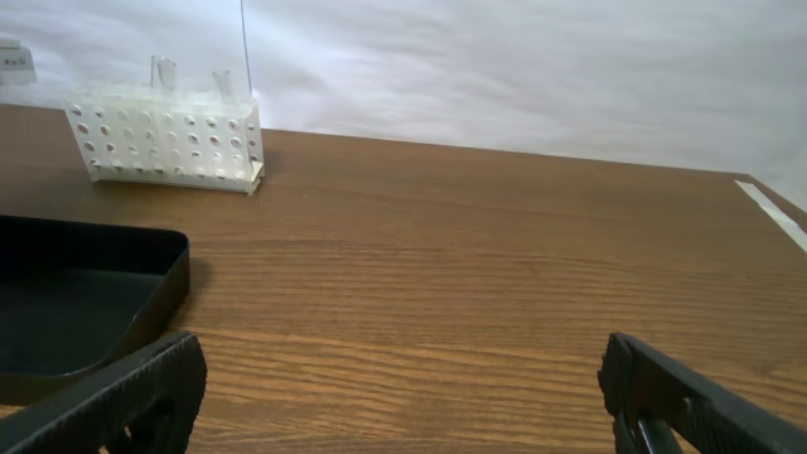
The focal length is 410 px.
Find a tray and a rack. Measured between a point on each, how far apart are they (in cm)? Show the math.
Tray: at (76, 296), depth ~ 31.4 cm
Rack: at (167, 139), depth ~ 42.7 cm
Offset in the image plane ~ 14.6 cm
Depth offset = 42.7 - 31.4 = 11.3 cm
Straight-line distance = sqrt(offset in the image plane**2 + depth offset**2) = sqrt(14.6**2 + 11.3**2) = 18.5 cm
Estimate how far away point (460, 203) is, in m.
0.49
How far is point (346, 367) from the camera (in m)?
0.29
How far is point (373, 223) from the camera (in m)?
0.44
